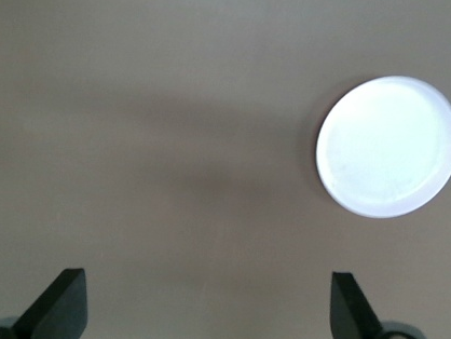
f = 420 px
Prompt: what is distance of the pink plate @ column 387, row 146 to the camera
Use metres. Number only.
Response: 0.548

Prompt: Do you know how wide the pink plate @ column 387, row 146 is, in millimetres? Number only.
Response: 192

